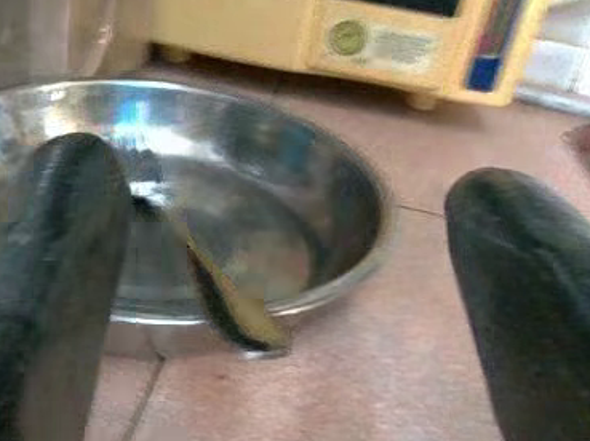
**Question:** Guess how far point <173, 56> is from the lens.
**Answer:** 36.9 centimeters

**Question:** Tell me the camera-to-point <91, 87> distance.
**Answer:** 25.7 centimeters

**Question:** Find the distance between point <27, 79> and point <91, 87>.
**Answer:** 3.0 centimeters

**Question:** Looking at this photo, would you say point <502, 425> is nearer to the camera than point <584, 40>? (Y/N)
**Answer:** Y

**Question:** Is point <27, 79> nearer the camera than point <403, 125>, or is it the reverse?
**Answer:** point <27, 79>

